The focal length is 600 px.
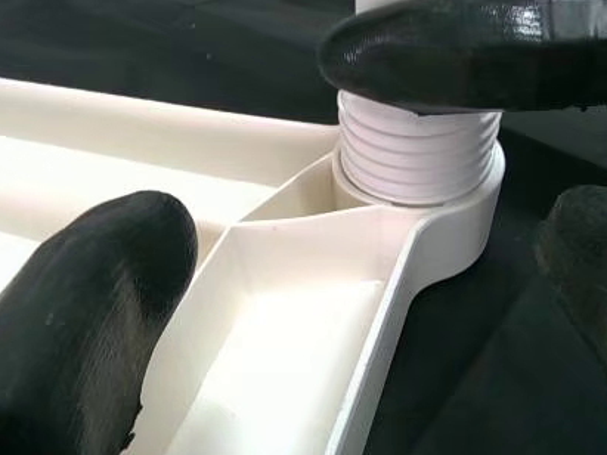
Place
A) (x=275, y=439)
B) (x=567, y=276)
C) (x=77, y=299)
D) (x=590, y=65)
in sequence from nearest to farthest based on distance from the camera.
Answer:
(x=77, y=299) < (x=567, y=276) < (x=590, y=65) < (x=275, y=439)

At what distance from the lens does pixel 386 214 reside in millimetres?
190

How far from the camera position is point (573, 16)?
0.416ft

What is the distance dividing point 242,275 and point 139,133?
0.304 ft

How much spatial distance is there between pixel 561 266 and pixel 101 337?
0.070m

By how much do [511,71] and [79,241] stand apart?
100mm

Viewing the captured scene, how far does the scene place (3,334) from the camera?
0.062m

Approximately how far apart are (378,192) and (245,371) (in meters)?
0.071

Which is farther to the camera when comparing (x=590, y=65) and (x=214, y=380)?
(x=214, y=380)

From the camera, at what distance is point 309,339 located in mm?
197

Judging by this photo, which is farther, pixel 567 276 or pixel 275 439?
pixel 275 439

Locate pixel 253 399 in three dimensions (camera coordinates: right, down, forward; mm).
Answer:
(-15, 52, 186)

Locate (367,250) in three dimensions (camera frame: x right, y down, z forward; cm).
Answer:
(2.1, 0.7, 19.8)

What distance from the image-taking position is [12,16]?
44.3 centimetres

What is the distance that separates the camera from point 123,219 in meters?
0.085

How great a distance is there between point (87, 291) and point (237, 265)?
131 millimetres

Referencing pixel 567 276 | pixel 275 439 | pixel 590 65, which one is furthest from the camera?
pixel 275 439

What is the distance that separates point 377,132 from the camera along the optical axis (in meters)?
0.176

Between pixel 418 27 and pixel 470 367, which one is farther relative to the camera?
pixel 470 367

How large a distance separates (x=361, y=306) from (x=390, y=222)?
3.1cm

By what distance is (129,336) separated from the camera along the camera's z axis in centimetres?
7.8

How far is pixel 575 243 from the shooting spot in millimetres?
91

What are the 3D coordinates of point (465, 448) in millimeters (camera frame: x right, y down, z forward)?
(51, 69, 193)
